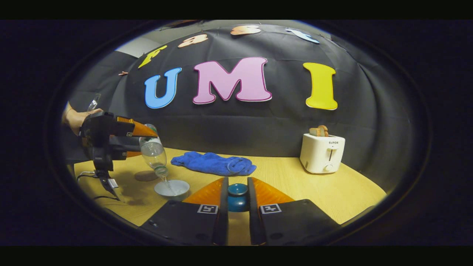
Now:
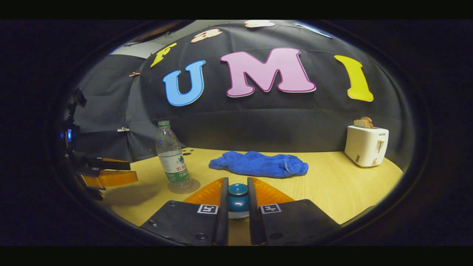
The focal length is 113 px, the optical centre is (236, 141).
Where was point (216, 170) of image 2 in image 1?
[176, 166]
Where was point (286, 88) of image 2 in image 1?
[243, 97]
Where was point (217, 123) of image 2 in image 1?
[183, 126]
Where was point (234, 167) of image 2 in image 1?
[189, 164]
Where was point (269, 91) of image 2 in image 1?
[228, 100]
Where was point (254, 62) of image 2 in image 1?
[220, 72]
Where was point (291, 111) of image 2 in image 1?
[246, 117]
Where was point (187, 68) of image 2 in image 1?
[165, 74]
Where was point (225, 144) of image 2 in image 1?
[189, 145]
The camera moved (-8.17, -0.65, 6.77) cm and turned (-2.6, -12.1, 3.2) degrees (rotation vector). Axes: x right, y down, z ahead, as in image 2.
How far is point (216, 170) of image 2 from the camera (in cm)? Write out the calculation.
Match in image 1: (176, 166)
Lens distortion: too large to triangulate
Depth by eye ≈ 37.1 cm
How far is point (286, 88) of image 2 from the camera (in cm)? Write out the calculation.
Match in image 1: (243, 97)
Lens distortion: too large to triangulate
Depth by eye ≈ 35.5 cm
